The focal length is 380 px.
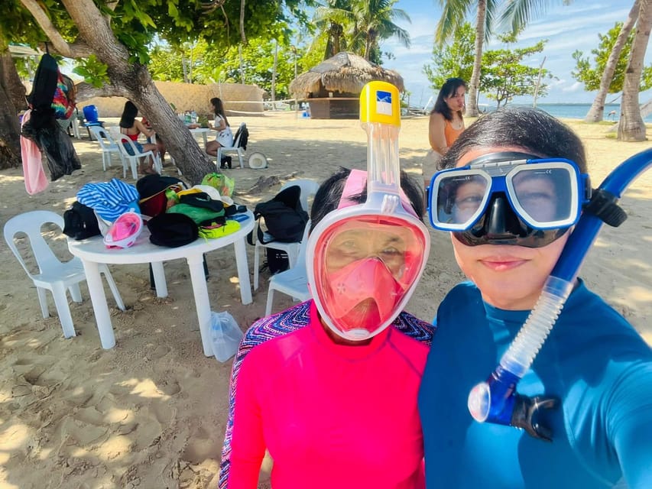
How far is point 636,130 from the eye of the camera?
10.9 meters

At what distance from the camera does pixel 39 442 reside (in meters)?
2.20

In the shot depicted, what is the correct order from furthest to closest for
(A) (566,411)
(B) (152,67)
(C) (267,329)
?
1. (B) (152,67)
2. (C) (267,329)
3. (A) (566,411)

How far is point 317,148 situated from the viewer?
1140 centimetres

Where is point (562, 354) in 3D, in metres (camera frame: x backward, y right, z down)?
(-0.74, 0.46, 0.22)

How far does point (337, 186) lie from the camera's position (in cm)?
105

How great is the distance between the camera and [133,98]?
18.5 feet

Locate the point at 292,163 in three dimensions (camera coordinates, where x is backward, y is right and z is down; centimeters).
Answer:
(-912, -81, -195)

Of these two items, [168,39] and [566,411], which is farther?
[168,39]

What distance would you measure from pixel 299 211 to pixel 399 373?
9.59 ft

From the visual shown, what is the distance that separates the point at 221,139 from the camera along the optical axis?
8.76m

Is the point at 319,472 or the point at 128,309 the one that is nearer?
the point at 319,472

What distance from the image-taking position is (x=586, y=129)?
47.1ft

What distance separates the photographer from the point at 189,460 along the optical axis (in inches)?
82.2

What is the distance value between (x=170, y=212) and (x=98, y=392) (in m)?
1.31

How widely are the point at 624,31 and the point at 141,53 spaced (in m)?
16.5

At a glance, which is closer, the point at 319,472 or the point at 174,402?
the point at 319,472

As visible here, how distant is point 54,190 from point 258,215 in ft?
17.5

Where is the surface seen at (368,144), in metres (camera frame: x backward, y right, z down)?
(-0.84, 0.10, -0.22)

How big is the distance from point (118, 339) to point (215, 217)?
1322 millimetres

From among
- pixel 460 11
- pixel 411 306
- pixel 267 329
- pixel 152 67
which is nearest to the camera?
pixel 267 329

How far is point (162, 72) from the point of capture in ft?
142

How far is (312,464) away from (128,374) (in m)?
2.21
